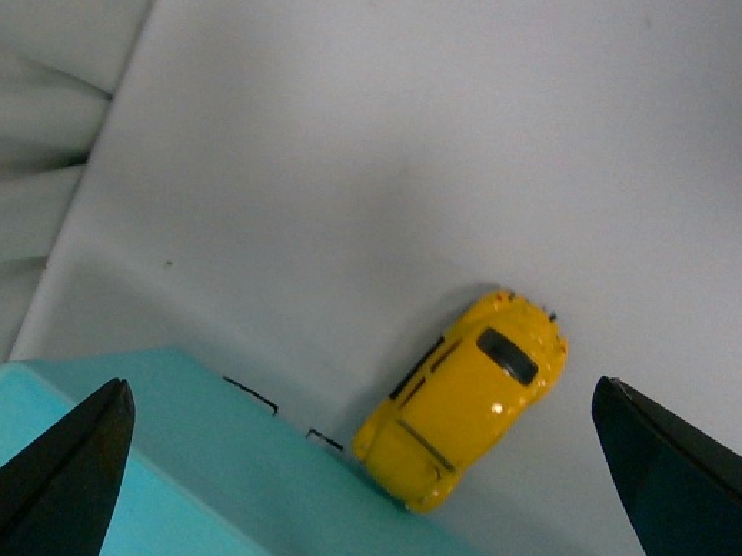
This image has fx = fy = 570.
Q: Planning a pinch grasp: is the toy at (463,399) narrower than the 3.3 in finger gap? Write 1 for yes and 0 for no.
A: 1
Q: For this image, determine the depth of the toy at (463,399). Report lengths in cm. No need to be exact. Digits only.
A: 23
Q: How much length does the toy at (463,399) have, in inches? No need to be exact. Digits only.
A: 4
